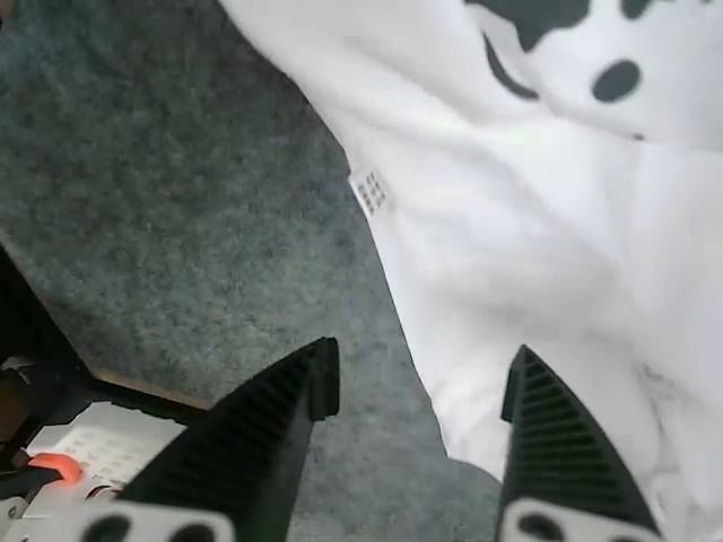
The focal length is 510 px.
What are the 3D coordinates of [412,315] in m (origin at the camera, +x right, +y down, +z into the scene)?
(0.015, 0.016, 0.188)

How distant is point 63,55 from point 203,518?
0.143 metres

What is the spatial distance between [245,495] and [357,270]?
4.22 inches

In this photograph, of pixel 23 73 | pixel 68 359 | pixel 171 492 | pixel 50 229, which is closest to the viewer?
pixel 171 492

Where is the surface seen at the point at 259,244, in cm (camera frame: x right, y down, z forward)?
(-4.0, -1.0, 18.1)

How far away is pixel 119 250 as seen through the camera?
189mm

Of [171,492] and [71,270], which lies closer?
[171,492]

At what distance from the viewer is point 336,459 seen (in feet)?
0.793

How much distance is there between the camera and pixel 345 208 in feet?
0.556

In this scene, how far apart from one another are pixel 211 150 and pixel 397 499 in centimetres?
18.9

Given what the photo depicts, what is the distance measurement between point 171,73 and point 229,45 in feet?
0.068

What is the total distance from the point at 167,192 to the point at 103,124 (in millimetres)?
28

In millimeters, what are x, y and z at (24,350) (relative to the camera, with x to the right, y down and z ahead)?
(-151, 34, 221)

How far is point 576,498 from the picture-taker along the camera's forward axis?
0.261 ft

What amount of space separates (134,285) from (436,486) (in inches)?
6.46

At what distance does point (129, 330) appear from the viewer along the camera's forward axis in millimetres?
212

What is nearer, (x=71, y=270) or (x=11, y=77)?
(x=11, y=77)

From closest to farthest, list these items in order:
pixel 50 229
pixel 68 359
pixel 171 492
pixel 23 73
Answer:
pixel 171 492 → pixel 23 73 → pixel 50 229 → pixel 68 359

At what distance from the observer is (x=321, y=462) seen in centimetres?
24.4

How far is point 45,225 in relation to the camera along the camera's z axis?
7.27 inches

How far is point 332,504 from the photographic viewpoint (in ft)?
0.858

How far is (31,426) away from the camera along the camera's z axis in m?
0.252

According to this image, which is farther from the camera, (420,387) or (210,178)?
(420,387)
